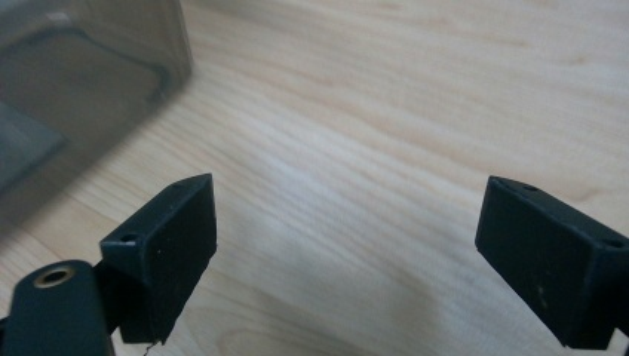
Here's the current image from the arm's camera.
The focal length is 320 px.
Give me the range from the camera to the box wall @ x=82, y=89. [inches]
6.8
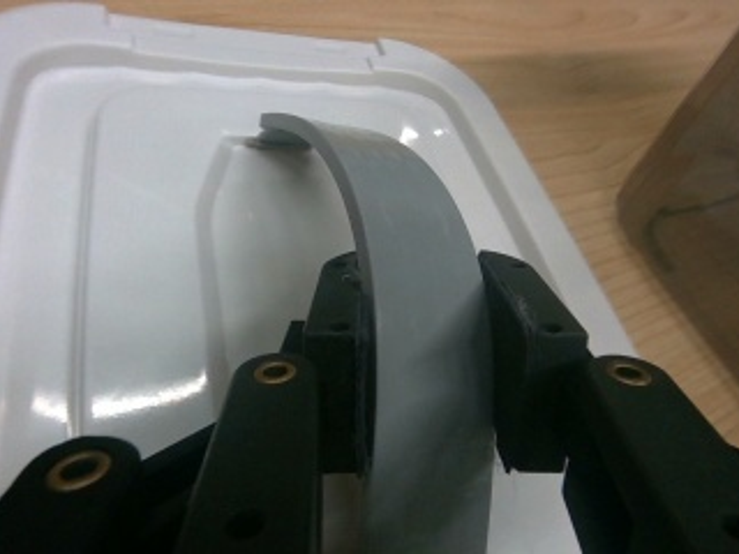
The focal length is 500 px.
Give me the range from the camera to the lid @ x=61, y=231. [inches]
4.6
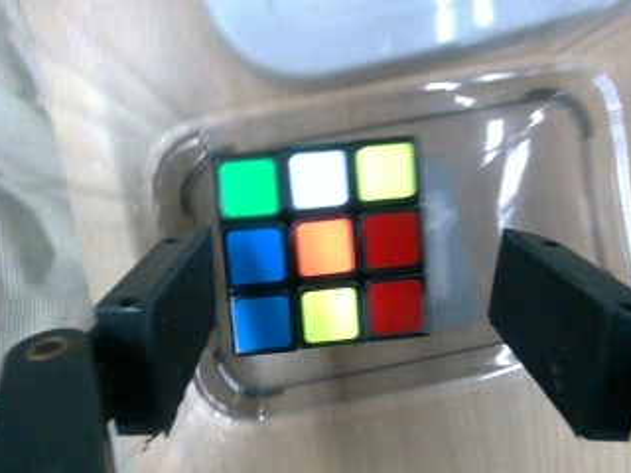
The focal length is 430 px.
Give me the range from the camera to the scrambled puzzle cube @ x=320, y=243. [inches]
4.7
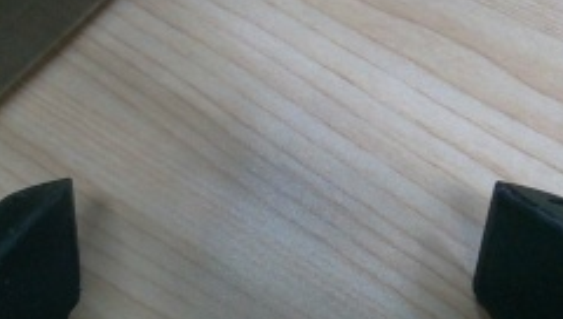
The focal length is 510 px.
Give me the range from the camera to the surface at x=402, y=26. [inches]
5.5
